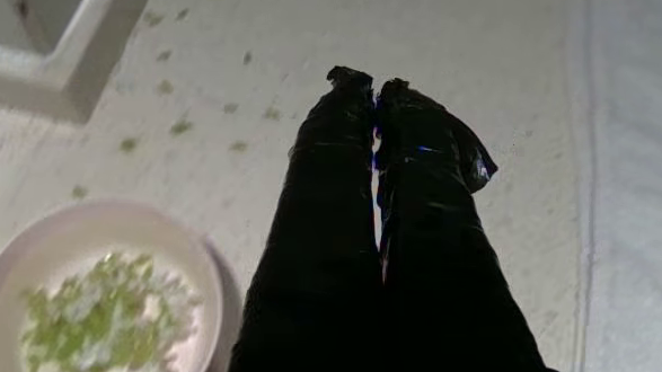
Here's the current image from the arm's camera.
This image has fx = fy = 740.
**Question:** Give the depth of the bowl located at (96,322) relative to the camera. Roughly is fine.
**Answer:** roughly 39 cm

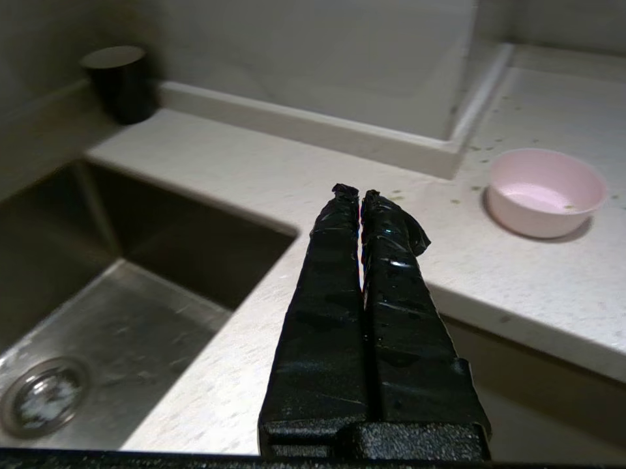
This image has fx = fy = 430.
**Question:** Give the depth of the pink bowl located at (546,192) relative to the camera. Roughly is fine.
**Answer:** roughly 51 cm

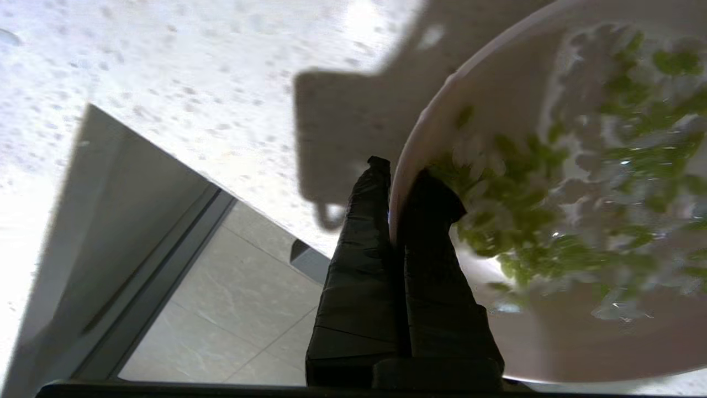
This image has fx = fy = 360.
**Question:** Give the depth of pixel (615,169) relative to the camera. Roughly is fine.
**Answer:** roughly 13 cm

